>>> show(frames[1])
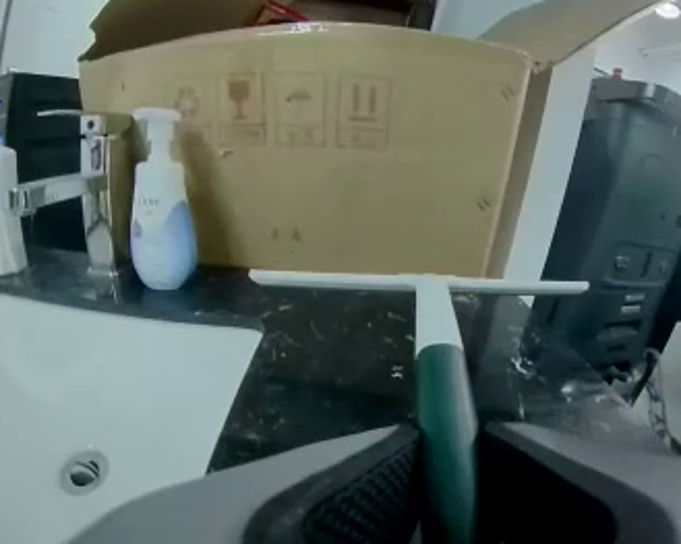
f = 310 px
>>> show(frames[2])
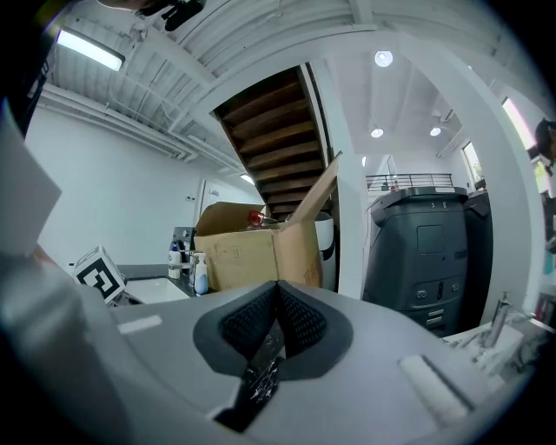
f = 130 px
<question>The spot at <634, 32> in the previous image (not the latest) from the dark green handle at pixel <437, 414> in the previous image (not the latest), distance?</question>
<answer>653.3 cm</answer>
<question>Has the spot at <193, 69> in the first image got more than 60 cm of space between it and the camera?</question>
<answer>no</answer>
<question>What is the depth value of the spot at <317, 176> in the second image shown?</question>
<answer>196.5 cm</answer>
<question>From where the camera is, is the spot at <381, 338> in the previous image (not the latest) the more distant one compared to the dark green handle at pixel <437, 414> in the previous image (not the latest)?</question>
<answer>yes</answer>
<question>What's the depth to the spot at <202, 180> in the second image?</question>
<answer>263.3 cm</answer>
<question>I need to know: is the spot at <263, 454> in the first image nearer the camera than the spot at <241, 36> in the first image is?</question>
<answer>yes</answer>
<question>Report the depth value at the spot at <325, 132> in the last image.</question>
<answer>170.9 cm</answer>
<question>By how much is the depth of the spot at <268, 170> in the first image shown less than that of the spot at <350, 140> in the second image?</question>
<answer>21.5 cm</answer>
